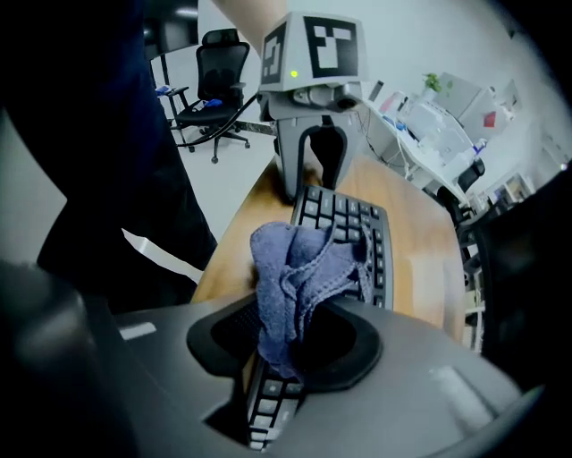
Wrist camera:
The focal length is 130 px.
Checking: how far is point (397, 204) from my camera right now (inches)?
About 9.3 in

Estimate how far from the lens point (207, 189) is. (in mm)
About 1004 mm

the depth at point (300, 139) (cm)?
About 13.1 cm

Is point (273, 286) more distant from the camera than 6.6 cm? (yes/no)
Yes

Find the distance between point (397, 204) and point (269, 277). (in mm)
About 298 mm

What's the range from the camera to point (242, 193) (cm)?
About 103.5 cm

